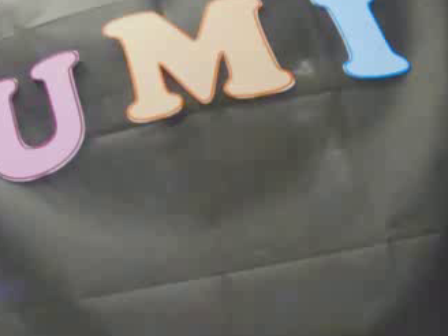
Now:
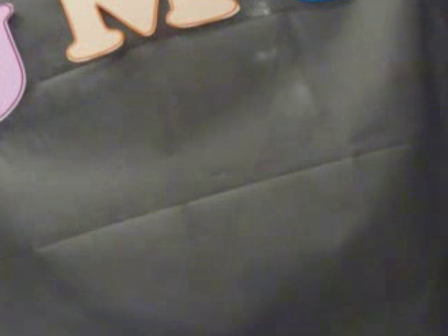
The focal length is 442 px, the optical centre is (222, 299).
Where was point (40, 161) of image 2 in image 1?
[88, 215]
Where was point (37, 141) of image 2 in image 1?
[88, 195]
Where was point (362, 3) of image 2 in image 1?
[410, 84]
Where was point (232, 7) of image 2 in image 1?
[288, 81]
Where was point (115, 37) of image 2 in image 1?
[175, 101]
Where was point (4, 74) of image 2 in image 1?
[64, 123]
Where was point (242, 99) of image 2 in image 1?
[290, 176]
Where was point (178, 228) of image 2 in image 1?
[217, 297]
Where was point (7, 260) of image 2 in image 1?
[48, 307]
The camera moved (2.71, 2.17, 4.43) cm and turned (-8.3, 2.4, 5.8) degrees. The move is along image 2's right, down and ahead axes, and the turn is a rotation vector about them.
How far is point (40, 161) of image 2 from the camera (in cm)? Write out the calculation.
Same point in image 1: (88, 215)
Lens distortion: too large to triangulate
Depth by eye ≈ 72.4 cm
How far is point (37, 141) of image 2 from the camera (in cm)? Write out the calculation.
Same point in image 1: (88, 195)
Lens distortion: too large to triangulate
Depth by eye ≈ 71.6 cm
